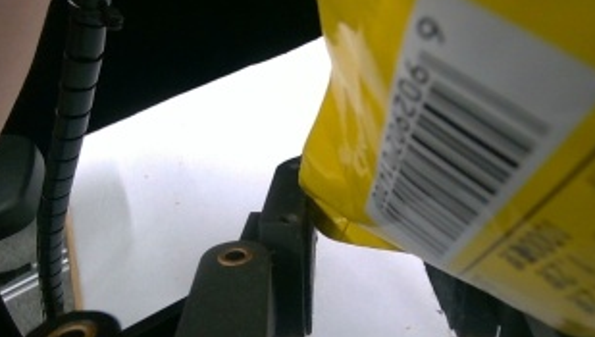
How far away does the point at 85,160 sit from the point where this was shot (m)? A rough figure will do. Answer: 0.35m
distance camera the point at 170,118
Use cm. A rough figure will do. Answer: 37cm
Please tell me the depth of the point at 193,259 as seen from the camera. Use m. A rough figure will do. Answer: 0.26m
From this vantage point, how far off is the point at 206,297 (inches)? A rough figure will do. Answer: 3in
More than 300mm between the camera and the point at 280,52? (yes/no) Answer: yes
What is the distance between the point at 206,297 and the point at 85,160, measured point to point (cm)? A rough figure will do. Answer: 33cm
